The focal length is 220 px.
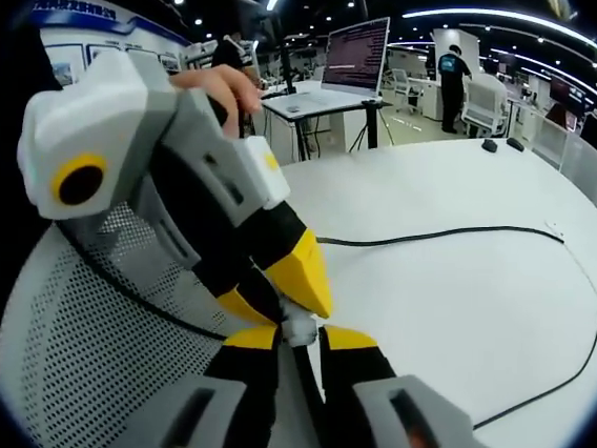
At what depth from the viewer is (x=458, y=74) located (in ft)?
6.171

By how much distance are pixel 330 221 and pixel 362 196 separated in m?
0.095

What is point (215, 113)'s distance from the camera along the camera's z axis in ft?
0.271

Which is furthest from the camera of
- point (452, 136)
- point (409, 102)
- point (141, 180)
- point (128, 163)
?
point (409, 102)

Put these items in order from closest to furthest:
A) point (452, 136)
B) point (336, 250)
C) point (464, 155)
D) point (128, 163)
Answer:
1. point (128, 163)
2. point (336, 250)
3. point (464, 155)
4. point (452, 136)

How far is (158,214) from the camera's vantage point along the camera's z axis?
105 mm

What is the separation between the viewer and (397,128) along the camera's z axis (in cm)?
283.1

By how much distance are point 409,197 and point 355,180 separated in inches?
4.79

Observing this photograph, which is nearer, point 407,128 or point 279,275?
point 279,275

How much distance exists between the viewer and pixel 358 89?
1.746 ft

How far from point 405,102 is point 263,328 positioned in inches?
186.43

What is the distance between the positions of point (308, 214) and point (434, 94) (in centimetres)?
392.5

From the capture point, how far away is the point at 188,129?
0.263 ft

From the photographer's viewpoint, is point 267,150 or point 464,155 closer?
point 267,150

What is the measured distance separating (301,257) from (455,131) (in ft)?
11.878

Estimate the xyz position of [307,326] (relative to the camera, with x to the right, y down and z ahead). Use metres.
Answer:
(0.005, 0.056, 0.112)

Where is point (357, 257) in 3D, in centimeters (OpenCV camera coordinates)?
(8.4, 4.7, 30.4)

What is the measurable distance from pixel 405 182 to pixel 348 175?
12.8cm

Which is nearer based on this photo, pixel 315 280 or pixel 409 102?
pixel 315 280

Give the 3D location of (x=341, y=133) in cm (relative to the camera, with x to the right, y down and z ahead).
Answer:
(39.8, -86.4, 195.8)

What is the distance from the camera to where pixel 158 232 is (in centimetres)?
11.1

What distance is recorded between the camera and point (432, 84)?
8.879 ft

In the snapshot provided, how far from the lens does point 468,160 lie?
487 millimetres
